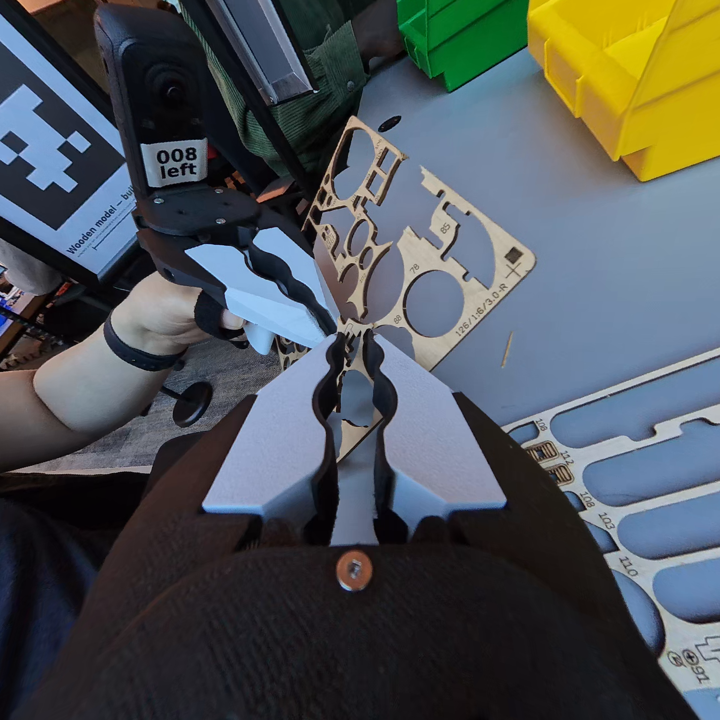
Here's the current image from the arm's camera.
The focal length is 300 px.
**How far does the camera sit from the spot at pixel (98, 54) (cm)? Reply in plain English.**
The distance from the camera to the spot at pixel (98, 54) is 385.5 cm.

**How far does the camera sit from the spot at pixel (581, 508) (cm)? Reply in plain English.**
The distance from the camera to the spot at pixel (581, 508) is 12.2 cm.

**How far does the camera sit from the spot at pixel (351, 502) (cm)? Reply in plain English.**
The distance from the camera to the spot at pixel (351, 502) is 16.9 cm.

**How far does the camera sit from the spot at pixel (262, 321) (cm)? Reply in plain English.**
The distance from the camera to the spot at pixel (262, 321) is 16.4 cm.

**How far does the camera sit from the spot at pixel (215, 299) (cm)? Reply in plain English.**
The distance from the camera to the spot at pixel (215, 299) is 17.0 cm.

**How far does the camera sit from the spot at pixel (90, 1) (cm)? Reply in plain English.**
The distance from the camera to the spot at pixel (90, 1) is 395.7 cm.

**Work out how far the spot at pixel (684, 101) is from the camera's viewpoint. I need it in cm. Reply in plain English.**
The distance between the lens and the spot at pixel (684, 101) is 14.5 cm.

